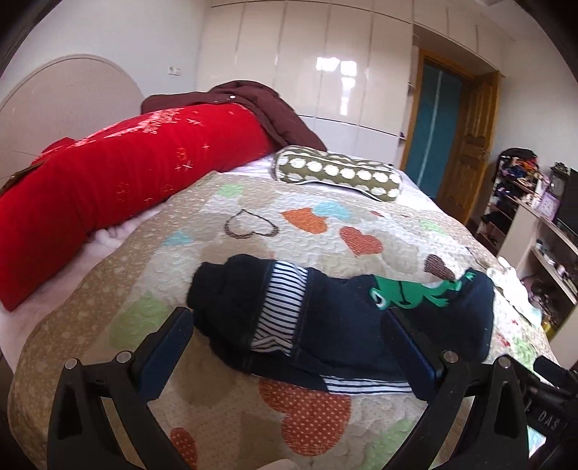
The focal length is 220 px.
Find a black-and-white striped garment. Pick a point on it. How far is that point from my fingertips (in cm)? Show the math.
Where the fingertips would meet: pixel (286, 300), depth ≈ 13.1 cm
Black-and-white striped garment: pixel (285, 289), depth ≈ 23.3 cm
Ahead = object depth - fingertip depth = 23.3 - 13.1 = 10.2 cm
Right of the fingertips ≈ -0.1 cm
Down from the fingertips ≈ 1.5 cm
Total distance = √(ahead² + right² + down²) = √(10.2² + (-0.1)² + 1.5²) = 10.3 cm
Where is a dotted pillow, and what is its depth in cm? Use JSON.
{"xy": [296, 163], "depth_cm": 62.6}
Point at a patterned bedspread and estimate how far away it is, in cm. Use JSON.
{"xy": [223, 418], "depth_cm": 13.5}
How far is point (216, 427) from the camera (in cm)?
12.6
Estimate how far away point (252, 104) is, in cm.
71.9
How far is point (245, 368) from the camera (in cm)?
17.0
